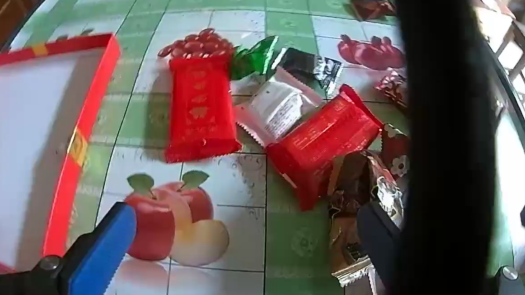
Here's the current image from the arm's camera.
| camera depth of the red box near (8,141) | 22.7 cm. |
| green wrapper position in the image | (254,55) |
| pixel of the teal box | Not in view. |
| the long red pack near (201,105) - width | 5.5 cm. |
